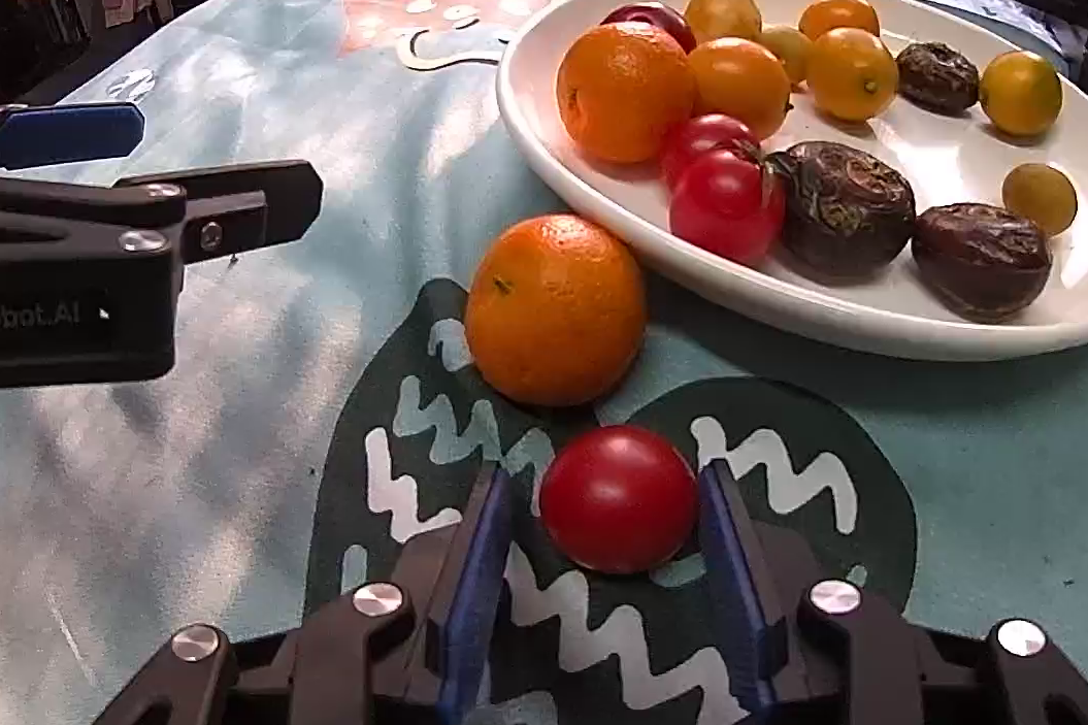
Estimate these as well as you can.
- If a cover slid in from the right edge of the image, would the big orange located at column 556, row 299 be hidden after or before the small yellow fruit located at column 1020, row 90?
- after
- Sweeping your eyes left to right across the picture, which one do you see second, the small yellow fruit located at column 1020, row 90 or the big orange located at column 556, row 299?
- the small yellow fruit
- Would a stick that only spans the distance from the camera to the small yellow fruit located at column 1020, row 90 be long enough to touch the big orange located at column 556, row 299 from the camera?
- yes
- If a lamp at the camera lit two equally pale objects, which would get more light, the small yellow fruit located at column 1020, row 90 or the red tomato located at column 619, row 494?
- the red tomato
